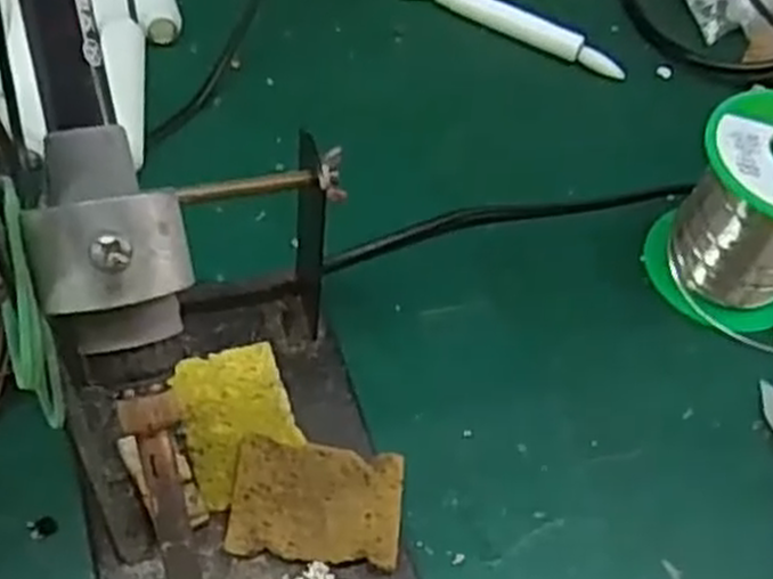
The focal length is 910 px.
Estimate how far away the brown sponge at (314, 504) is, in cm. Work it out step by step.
Edge pixels: (232, 494), (400, 512)
Physical span: about 5.6 cm
Span in the image = sqrt((400 - 232)^2 + (512 - 494)^2) = 169 px
Distance from the camera = focal length * physical span / span in the image = 910 * 5.6 / 169 = 30.2 cm
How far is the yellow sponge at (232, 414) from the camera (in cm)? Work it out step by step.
Edge pixels: (176, 364), (229, 506)
Physical span: about 5.3 cm
Span in the image = sqrt((229 - 176)^2 + (506 - 364)^2) = 152 px
Distance from the camera = focal length * physical span / span in the image = 910 * 5.3 / 152 = 31.7 cm
